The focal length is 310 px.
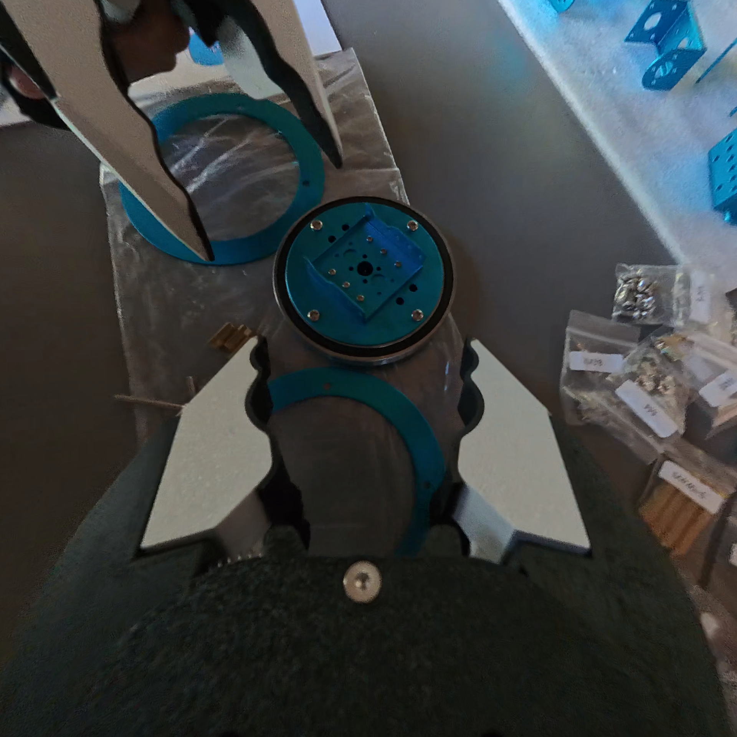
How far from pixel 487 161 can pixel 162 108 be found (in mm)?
212

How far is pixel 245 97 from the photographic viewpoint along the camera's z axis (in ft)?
0.66

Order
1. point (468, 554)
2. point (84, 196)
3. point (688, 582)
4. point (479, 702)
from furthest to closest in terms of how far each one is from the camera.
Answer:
point (84, 196) > point (688, 582) > point (468, 554) > point (479, 702)

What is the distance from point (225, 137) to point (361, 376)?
0.18 meters

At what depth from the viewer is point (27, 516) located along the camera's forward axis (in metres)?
0.14

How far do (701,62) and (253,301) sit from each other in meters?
0.35

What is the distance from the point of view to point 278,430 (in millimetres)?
159

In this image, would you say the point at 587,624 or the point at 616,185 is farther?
the point at 616,185

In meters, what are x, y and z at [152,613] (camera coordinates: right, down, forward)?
(-0.032, 0.037, 0.046)

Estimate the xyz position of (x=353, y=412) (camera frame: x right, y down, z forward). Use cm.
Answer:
(-0.8, 2.3, 16.2)

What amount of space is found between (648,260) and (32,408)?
35.1 cm

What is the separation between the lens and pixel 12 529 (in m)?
0.14

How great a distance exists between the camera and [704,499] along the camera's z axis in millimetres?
152

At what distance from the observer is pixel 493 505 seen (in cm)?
6.5

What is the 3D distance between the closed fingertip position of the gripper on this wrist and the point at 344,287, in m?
0.03

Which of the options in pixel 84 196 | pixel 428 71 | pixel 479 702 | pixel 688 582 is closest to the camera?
pixel 479 702

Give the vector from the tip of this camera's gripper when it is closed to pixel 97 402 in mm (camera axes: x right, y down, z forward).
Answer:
(-138, 32, 6)

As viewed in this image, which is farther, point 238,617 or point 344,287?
point 344,287

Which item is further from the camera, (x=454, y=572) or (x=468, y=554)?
(x=468, y=554)

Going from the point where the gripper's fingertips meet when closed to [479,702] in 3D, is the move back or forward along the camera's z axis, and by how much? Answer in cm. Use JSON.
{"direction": "back", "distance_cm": 11.4}

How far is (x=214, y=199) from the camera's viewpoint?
18.7cm

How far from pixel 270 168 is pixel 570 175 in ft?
0.63

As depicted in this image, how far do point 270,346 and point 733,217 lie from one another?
288 mm

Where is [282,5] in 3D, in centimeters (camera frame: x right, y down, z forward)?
(-3.6, -15.2, 13.0)

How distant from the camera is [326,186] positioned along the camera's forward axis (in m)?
0.19

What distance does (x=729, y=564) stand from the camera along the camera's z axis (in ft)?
0.49

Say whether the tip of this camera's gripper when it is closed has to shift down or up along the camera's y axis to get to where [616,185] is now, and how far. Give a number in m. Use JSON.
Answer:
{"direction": "up", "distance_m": 0.102}
